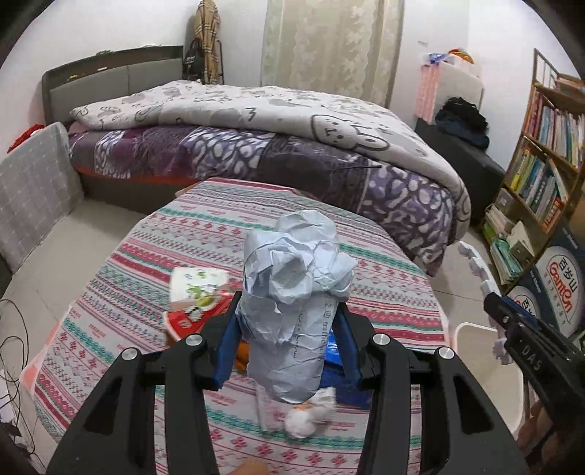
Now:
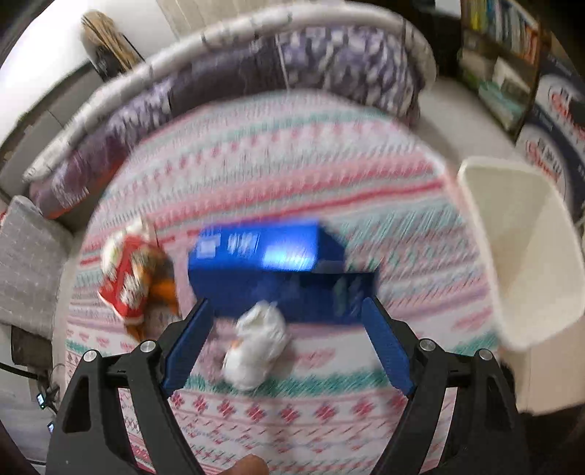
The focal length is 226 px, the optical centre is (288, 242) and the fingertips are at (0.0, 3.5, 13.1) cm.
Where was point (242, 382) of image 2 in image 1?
[299, 432]
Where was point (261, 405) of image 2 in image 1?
[295, 450]
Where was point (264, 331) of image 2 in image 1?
[330, 404]
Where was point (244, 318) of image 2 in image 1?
[319, 394]
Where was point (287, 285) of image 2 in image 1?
[338, 375]
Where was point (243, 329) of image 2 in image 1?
[318, 400]
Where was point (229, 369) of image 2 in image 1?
[294, 422]
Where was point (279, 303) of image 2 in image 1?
[336, 388]
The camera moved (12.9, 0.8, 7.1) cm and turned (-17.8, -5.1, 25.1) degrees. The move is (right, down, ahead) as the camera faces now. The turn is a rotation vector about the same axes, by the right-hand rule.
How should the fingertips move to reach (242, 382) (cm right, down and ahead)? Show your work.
Same point in image 1: (299, 432)
Lens distortion: too large to triangulate
Depth by eye ≈ 13.6 cm
Right of the camera ≈ -3.3 cm
Down from the camera ≈ 10.0 cm
From the fingertips = (right, down, depth) - fingertips = (-3.3, 10.0, 13.6) - (0.0, 3.5, 13.1) = (-3.3, 6.5, 0.5) cm
Would closing now pinch that exact spot? no
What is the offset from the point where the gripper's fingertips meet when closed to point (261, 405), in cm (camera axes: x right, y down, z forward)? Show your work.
Same point in image 1: (295, 450)
Lens distortion: too large to triangulate
Depth by eye ≈ 14.6 cm
Right of the camera ≈ -2.2 cm
Down from the camera ≈ 13.2 cm
From the fingertips = (right, down, depth) - fingertips = (-2.2, 13.2, 14.6) - (0.0, 3.5, 13.1) = (-2.2, 9.7, 1.5) cm
Would closing now pinch that exact spot? no
